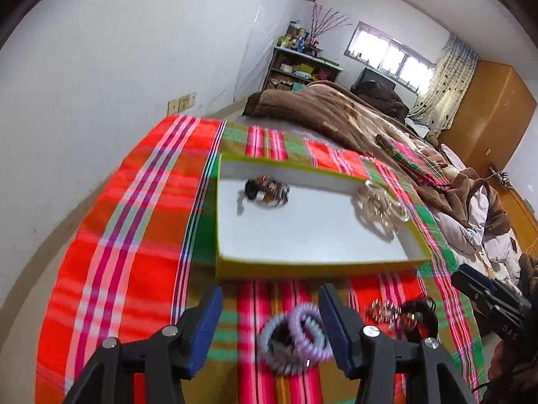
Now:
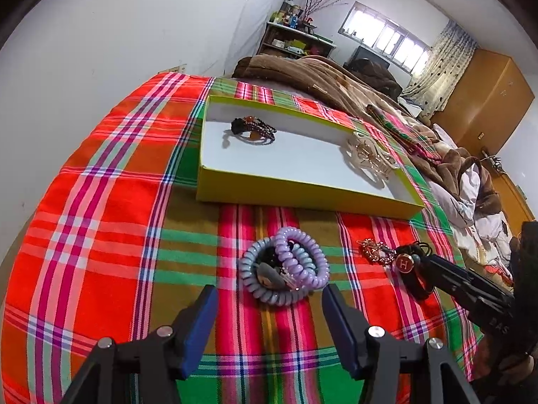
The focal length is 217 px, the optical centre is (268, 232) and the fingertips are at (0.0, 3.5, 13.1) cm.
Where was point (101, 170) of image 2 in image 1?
[118, 240]
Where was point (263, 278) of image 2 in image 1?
[278, 354]
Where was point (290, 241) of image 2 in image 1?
[302, 318]
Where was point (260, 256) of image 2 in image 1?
[275, 334]
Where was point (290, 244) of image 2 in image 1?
[302, 322]
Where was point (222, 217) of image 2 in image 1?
[240, 294]
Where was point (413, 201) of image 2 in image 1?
[421, 254]
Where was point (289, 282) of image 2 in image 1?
[301, 357]
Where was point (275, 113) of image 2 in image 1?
[287, 169]
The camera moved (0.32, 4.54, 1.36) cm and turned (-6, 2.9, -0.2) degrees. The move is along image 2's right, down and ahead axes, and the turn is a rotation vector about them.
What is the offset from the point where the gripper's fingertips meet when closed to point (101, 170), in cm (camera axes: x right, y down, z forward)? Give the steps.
Match in image 1: (118, 240)
Lens distortion: too large to triangulate
Depth ≈ 14.8 cm
Right of the camera ≈ -15.3 cm
Down from the camera ≈ -5.6 cm
From the fingertips = (right, down, depth) - fingertips = (-15.3, -5.6, 14.8) - (0.0, 3.5, 13.1) = (-15.3, -9.1, 1.7) cm
Between the fingers? no
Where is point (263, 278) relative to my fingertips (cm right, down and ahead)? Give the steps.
Match in image 1: (278, 354)
Lens distortion: too large to triangulate
Depth ≈ 13.2 cm
Right of the camera = (x - centre x) * depth / focal length = (263 - 268) * 13.2 / 217 = -0.3 cm
Down from the camera = (y - centre y) * depth / focal length = (278 - 232) * 13.2 / 217 = 2.8 cm
From the fingertips = (right, down, depth) - fingertips = (-0.3, 2.8, 13.2) - (0.0, 3.5, 13.1) = (-0.3, -0.7, 0.1) cm
Between the fingers? yes
